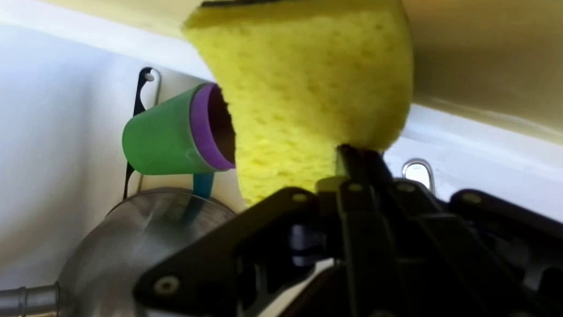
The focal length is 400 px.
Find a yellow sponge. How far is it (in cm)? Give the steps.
Location: (307, 74)
Edges: (226, 103), (413, 57)
Size in pixels = sqrt((413 - 226)^2 + (103 - 57)^2) = 193 px
Actual size: about 7.1 cm
Depth = focal length * actual size / size in pixels = 400 * 7.1 / 193 = 14.7 cm
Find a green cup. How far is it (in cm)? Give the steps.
Location: (160, 140)
Edges: (166, 100), (189, 174)
Size in pixels = sqrt((189 - 166)^2 + (174 - 100)^2) = 77 px
Actual size: about 6.2 cm
Depth = focal length * actual size / size in pixels = 400 * 6.2 / 77 = 32.2 cm
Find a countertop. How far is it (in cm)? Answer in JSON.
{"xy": [508, 36], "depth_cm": 14.2}
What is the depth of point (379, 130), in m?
0.154
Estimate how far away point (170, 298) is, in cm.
8.2
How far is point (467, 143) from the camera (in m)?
0.177
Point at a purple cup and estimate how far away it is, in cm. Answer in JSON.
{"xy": [199, 125], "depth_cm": 29.5}
